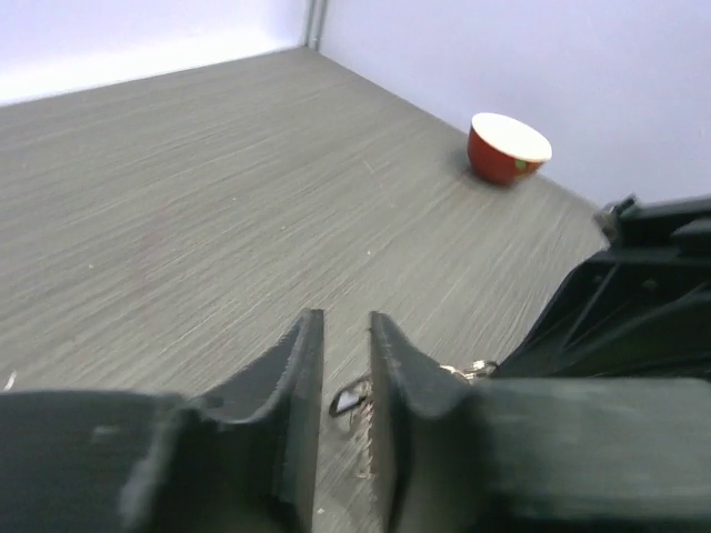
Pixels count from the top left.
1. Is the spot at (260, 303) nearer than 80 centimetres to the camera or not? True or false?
true
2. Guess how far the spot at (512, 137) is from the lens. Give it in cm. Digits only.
63.3
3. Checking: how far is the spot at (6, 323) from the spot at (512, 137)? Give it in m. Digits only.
0.622
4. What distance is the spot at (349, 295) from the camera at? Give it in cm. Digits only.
40.2
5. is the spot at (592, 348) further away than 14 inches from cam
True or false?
false
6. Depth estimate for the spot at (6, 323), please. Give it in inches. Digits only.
11.9
